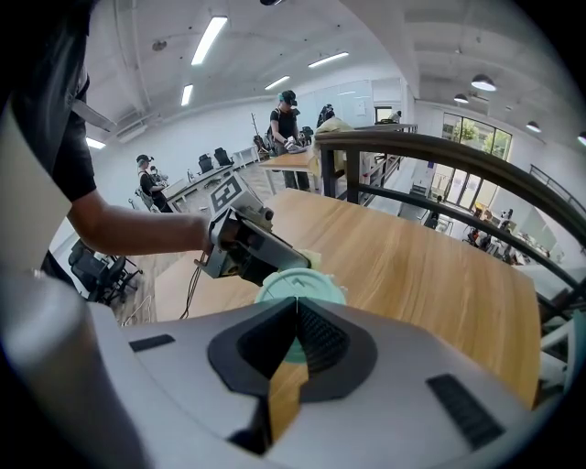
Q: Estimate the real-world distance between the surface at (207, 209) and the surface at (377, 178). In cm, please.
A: They're about 334.2 cm apart.
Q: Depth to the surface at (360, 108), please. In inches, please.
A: Approximately 120.9 in.
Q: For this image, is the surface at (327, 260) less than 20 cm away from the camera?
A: Nope
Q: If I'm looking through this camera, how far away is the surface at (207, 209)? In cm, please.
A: Close to 284.5 cm.
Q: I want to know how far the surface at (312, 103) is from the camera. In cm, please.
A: Around 362.6 cm.
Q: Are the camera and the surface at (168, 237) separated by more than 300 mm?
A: Nope
